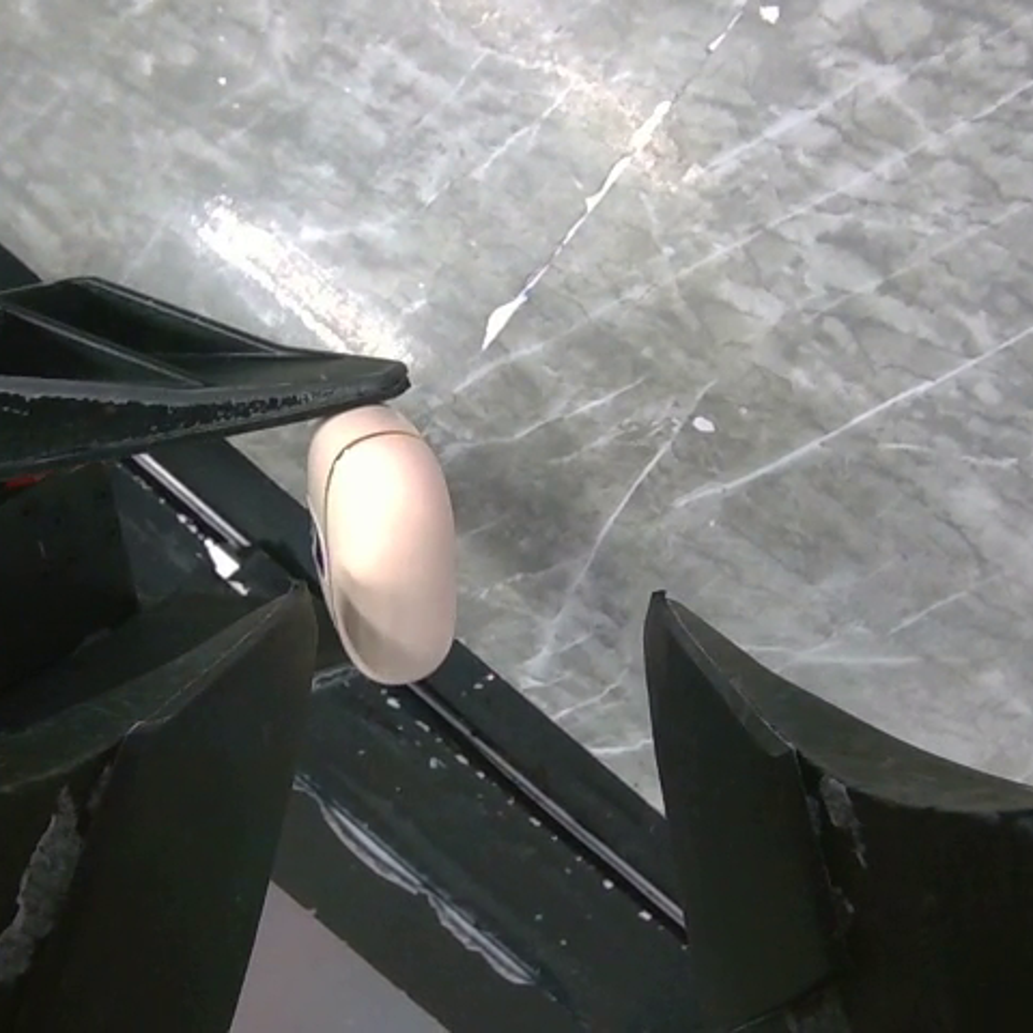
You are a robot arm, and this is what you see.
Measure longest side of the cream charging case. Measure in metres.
0.053m
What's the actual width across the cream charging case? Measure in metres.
0.027m
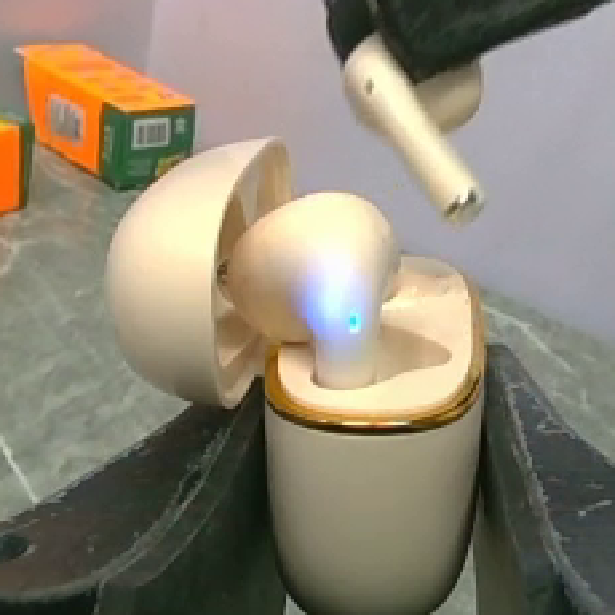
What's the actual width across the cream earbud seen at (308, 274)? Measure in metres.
0.017m
